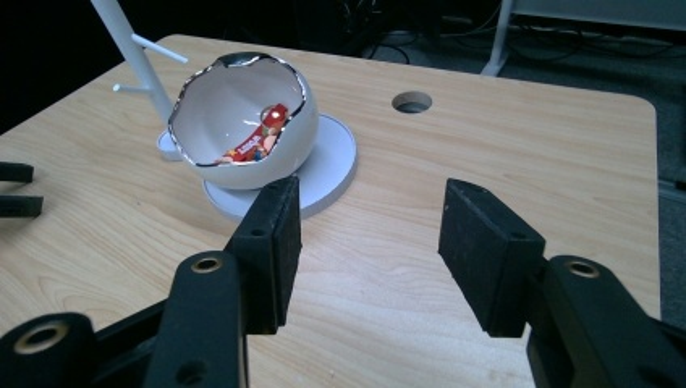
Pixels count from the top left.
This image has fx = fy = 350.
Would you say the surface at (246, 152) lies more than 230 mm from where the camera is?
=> Yes.
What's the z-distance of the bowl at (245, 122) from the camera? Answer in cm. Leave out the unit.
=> 38
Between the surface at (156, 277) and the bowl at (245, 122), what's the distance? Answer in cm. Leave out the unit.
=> 18
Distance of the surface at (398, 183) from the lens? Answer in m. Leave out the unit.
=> 0.35
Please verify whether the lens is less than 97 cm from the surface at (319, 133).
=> Yes.
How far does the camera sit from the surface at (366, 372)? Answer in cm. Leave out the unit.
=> 24
